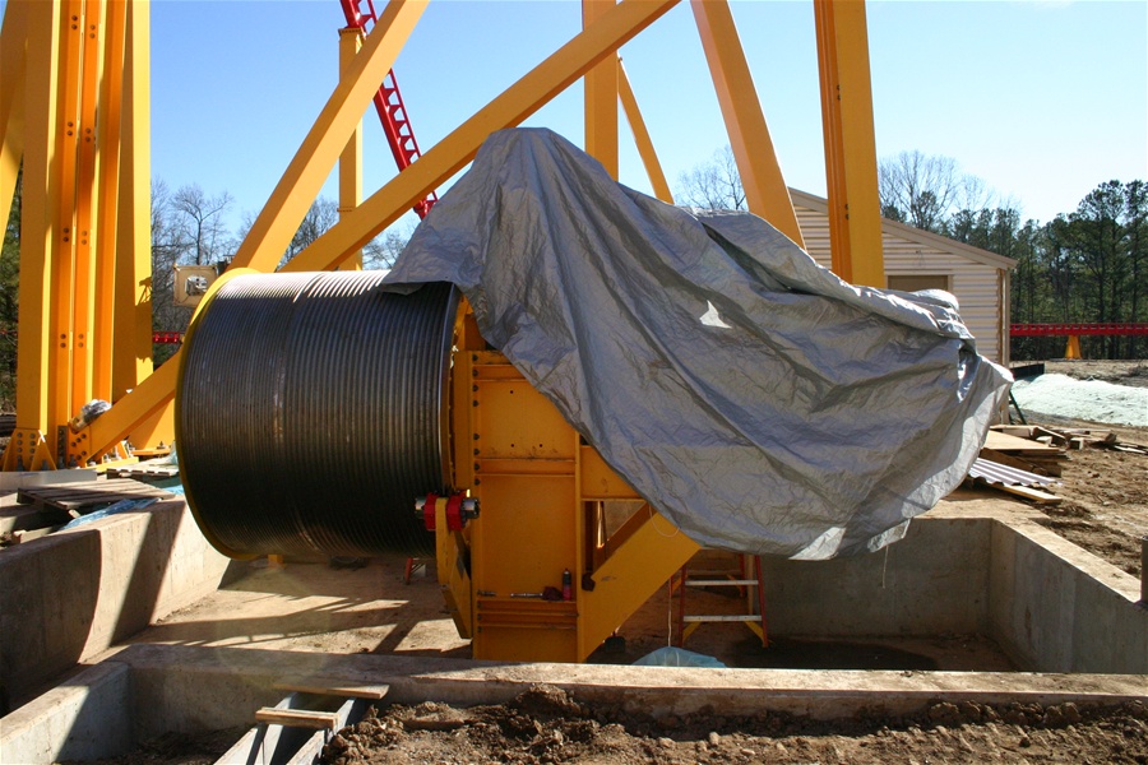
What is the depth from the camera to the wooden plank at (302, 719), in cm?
344.1
